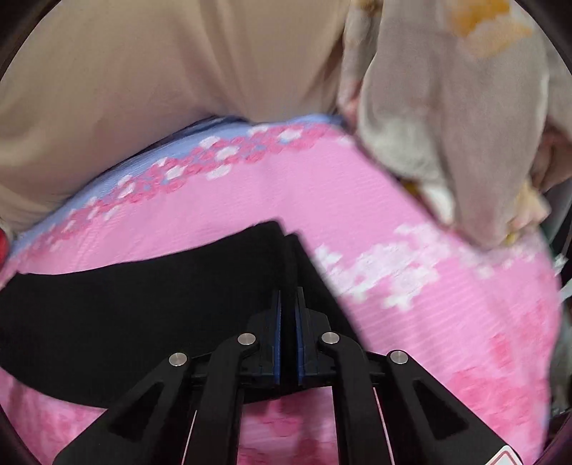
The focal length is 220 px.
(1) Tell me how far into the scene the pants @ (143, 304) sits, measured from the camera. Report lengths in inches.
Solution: Depth: 5.9 in.
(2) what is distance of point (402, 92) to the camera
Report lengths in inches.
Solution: Somewhere near 8.3 in.
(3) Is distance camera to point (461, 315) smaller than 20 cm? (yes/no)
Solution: yes
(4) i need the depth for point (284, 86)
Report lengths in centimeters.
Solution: Point (284, 86) sits about 32.2 cm away.
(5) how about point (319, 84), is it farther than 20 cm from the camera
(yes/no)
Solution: yes
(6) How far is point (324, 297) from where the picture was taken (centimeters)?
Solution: About 13.9 cm.
